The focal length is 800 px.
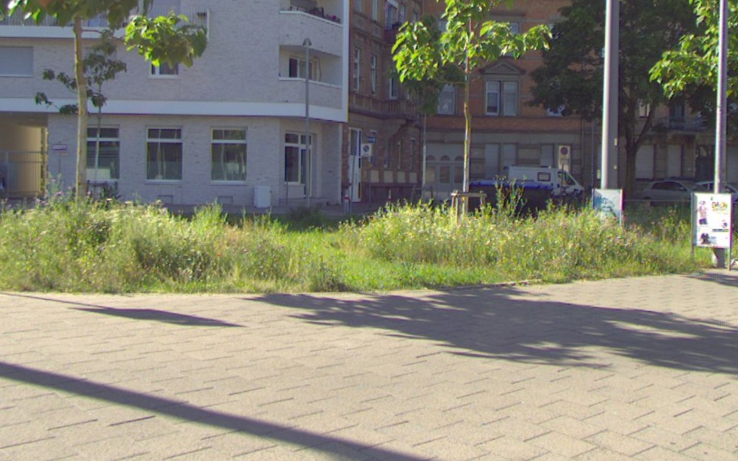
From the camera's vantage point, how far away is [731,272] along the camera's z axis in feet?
42.2

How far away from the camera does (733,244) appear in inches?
620

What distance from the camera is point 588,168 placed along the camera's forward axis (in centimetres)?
5116

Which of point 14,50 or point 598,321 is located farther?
point 14,50

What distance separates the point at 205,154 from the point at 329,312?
27357 mm

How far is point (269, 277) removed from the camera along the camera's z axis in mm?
9477

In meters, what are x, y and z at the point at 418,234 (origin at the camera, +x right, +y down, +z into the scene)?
(0.77, 0.06, 12.76)

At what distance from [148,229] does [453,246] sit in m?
4.58

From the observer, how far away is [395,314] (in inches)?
310

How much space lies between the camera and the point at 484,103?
1972 inches

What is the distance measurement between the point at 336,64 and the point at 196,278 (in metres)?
28.7

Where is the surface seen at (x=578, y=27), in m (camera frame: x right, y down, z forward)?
(8.55, -8.03, 33.03)

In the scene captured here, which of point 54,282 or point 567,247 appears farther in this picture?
point 567,247

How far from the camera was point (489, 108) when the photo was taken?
5042 centimetres

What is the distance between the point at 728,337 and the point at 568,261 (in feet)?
13.7

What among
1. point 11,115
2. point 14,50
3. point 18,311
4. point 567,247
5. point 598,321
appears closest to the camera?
point 18,311

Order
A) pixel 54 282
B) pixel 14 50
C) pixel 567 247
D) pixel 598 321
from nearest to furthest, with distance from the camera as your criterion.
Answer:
pixel 598 321 → pixel 54 282 → pixel 567 247 → pixel 14 50

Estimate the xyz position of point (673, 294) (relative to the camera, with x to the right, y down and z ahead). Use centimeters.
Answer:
(379, 76, 1031)

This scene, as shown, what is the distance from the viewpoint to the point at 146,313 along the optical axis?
24.2 feet

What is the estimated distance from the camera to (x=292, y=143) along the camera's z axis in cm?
3615

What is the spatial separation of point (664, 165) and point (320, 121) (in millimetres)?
25314

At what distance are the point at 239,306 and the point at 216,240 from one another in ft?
10.6

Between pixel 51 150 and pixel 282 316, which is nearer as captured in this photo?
pixel 282 316
